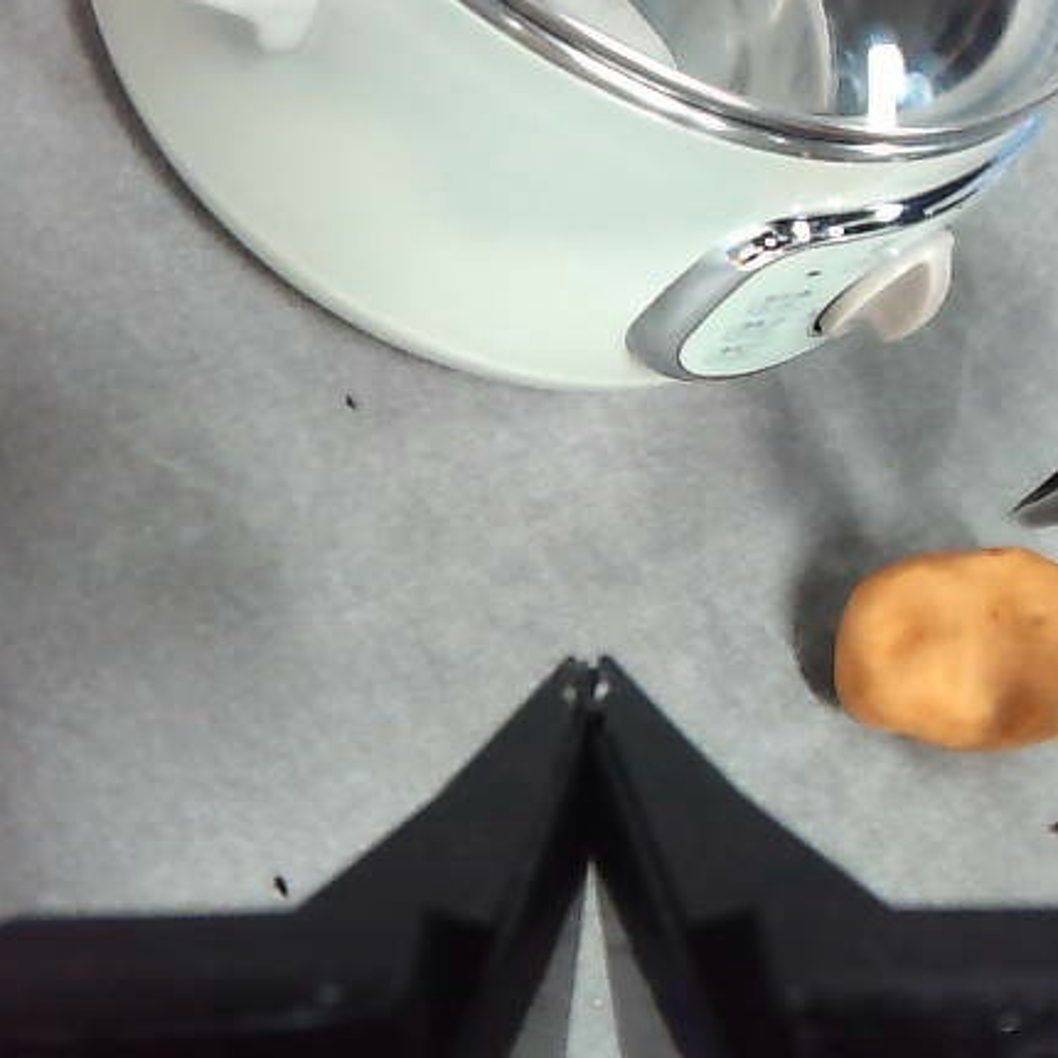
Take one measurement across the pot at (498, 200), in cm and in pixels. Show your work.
Actual size ≈ 20.8 cm
Edge pixels: (148, 132), (1027, 132)
Apparent size = 1027 − 148 = 879 px
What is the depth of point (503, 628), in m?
0.305
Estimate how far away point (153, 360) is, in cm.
29.1
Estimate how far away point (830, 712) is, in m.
0.339
